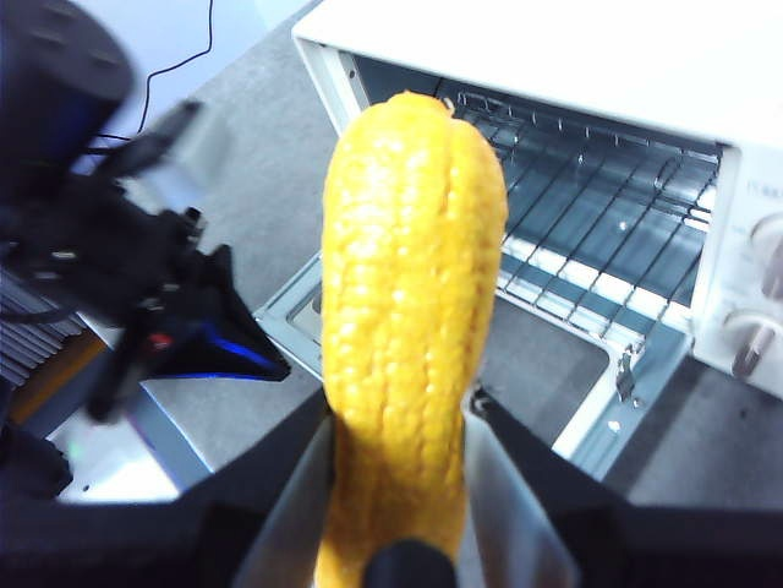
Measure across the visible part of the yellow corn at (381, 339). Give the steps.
Actual span ≈ 3.4 cm
Opposite edges: (322, 338), (483, 341)
Span in pixels = √((483 - 322)² + (341 - 338)²) = 161 px
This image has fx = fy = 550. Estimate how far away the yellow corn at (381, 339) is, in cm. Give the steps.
Distance = focal length · actual span / span in pixels = 550 · 3.4 / 161 = 11.6 cm
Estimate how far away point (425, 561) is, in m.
0.088
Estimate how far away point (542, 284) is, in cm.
41.2
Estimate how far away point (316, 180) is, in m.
0.611
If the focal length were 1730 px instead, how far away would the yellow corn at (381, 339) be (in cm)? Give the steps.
Distance = focal length · actual span / span in pixels = 1730 · 3.4 / 161 = 36.5 cm
